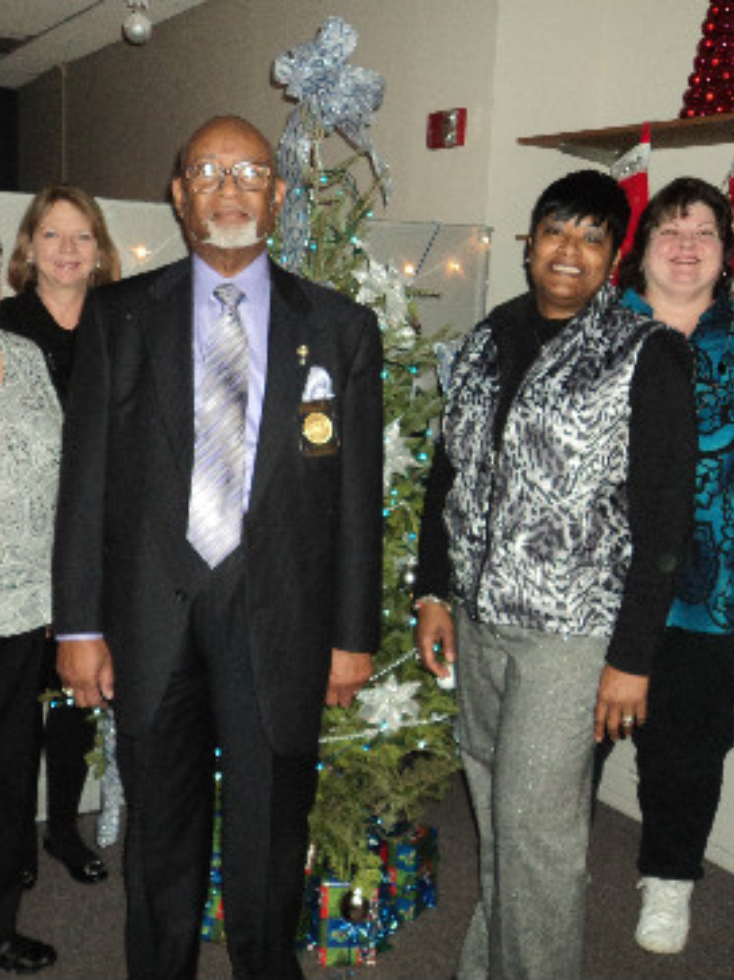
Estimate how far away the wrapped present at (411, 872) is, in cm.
264.2
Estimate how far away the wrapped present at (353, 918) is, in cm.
247.1
